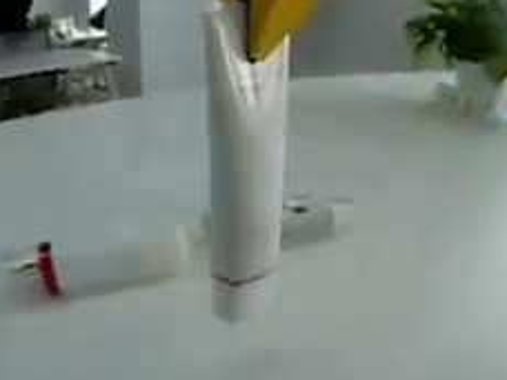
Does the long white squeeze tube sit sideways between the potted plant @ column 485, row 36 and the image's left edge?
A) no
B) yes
B
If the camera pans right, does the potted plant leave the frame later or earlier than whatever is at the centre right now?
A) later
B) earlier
A
